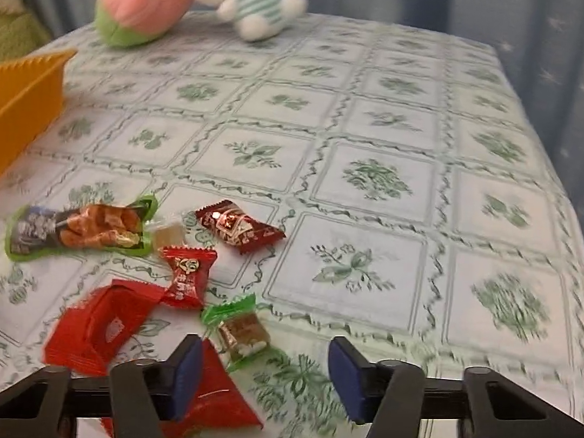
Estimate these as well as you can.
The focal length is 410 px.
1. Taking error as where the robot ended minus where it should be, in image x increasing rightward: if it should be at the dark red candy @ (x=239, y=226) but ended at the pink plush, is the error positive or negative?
Negative.
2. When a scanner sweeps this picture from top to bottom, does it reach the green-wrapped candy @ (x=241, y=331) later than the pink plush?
Yes.
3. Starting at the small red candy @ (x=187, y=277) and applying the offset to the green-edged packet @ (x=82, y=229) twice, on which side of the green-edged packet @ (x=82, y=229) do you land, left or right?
Left.
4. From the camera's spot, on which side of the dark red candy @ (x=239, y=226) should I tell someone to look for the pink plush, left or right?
Left.
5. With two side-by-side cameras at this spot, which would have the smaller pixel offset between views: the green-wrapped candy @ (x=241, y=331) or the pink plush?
The pink plush.
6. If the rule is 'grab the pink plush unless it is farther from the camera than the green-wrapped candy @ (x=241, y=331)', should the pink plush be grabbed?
No.
